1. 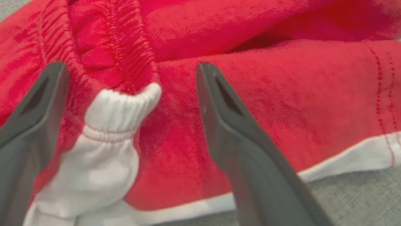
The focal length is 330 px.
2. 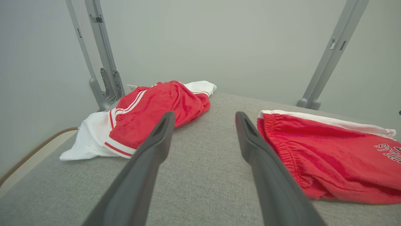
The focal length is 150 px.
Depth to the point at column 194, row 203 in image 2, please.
7in.
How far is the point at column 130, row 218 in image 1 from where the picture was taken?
6in.
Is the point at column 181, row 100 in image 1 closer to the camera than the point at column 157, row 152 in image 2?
No.
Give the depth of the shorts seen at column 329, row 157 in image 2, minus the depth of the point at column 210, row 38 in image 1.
3in.
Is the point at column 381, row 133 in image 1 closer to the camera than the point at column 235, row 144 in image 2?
Yes.
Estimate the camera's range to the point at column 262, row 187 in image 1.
3in.
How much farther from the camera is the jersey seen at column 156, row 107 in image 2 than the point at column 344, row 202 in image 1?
4in.
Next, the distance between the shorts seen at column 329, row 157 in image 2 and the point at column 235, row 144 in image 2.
5in.
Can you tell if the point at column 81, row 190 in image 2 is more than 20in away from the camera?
No.
